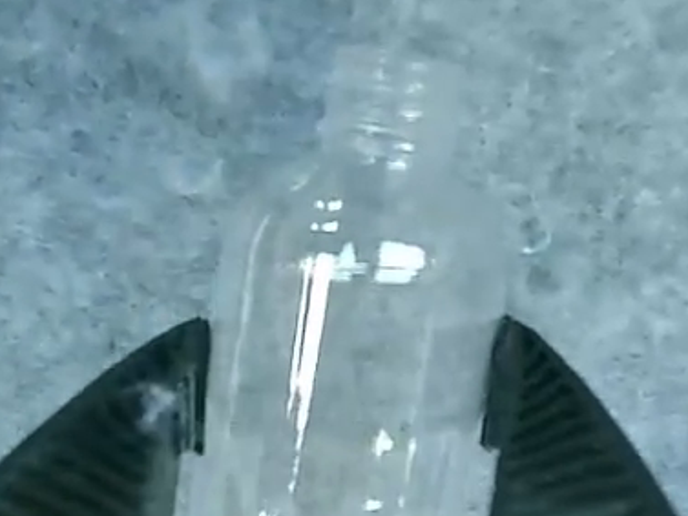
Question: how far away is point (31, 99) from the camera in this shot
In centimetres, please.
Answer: 14.0 cm

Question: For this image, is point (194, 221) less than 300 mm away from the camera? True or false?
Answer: true

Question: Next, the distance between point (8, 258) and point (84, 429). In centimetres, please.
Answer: 6.6 cm

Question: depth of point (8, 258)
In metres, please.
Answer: 0.153 m

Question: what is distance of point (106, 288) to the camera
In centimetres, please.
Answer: 15.6 cm

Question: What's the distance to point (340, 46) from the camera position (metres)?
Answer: 0.138 m

